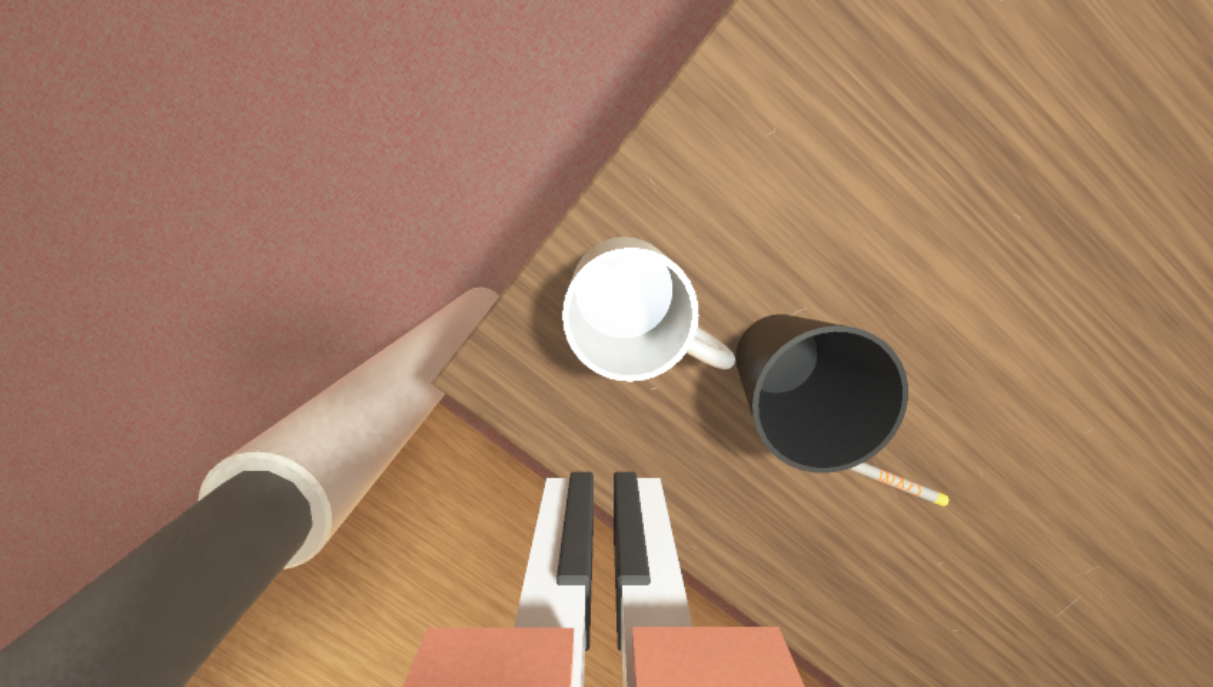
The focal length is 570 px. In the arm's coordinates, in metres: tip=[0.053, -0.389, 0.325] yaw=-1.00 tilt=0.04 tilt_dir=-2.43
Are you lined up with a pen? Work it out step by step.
Pen: at (901, 484)
Going straight down, the gripper lands at: (601, 306)
Gap right in the picture ~ 0.210 m
Gap up in the picture ~ -0.126 m
Picture right, in the arm's axes = (cos(yaw), sin(yaw)) = (cos(-1.00), sin(-1.00)) = (0.540, -0.841)
Picture up, in the arm's axes = (-sin(yaw), cos(yaw)) = (0.841, 0.540)
Move = gap right * picture right + gap up * picture up = 0.210 * (0.540, -0.841) + (-0.126) * (0.841, 0.540) = (0.007, -0.245) m
New position = tip + move = (0.053, -0.389) + (0.007, -0.245) = (0.060, -0.634) m
Length of the move = sqrt(0.007**2 + (-0.245)**2) = 0.245 m
Lined up (within 0.02 m)? 0.245 >= 0.02, so no
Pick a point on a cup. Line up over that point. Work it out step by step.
Cup: at (821, 391)
Going straight down, the gripper lands at: (601, 306)
Gap right in the picture ~ 0.140 m
Gap up in the picture ~ -0.052 m
Picture right, in the arm's axes = (cos(yaw), sin(yaw)) = (cos(-1.00), sin(-1.00)) = (0.540, -0.841)
Picture up, in the arm's axes = (-sin(yaw), cos(yaw)) = (0.841, 0.540)
Move = gap right * picture right + gap up * picture up = 0.140 * (0.540, -0.841) + (-0.052) * (0.841, 0.540) = (0.032, -0.146) m
New position = tip + move = (0.053, -0.389) + (0.032, -0.146) = (0.085, -0.535) m
Length of the move = sqrt(0.032**2 + (-0.146)**2) = 0.149 m
Lined up to begin with (within 0.02 m)? 0.149 >= 0.02, so no
